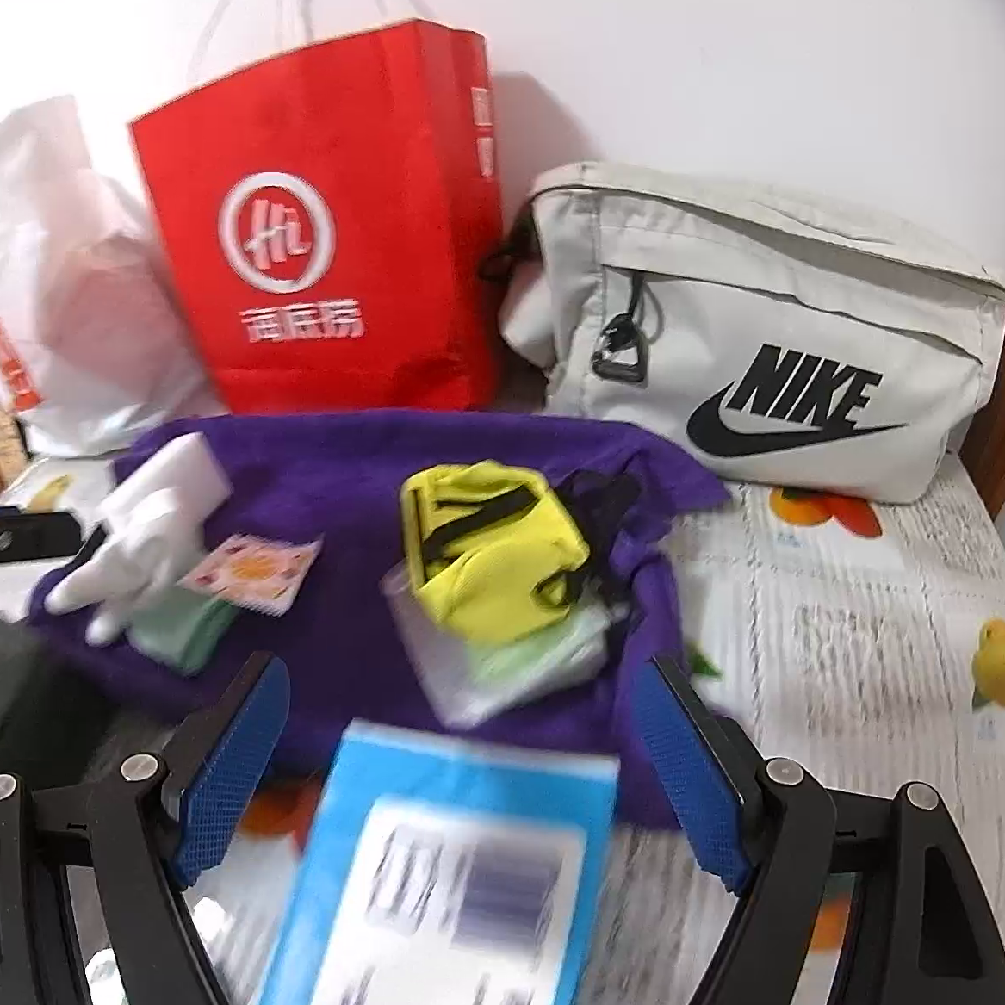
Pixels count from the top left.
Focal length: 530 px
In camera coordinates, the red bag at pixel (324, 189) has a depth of 10.2 inches.
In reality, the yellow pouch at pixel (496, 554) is 2.9 inches wide.
